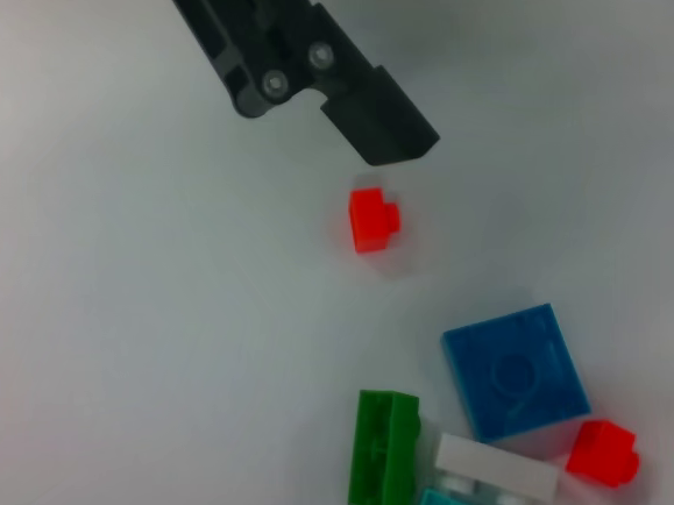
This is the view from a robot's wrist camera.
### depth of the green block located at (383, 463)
Approximately 19.4 centimetres.

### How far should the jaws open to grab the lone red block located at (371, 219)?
Approximately 1.5 centimetres.

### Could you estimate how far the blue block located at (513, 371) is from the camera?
Approximately 19.8 centimetres.

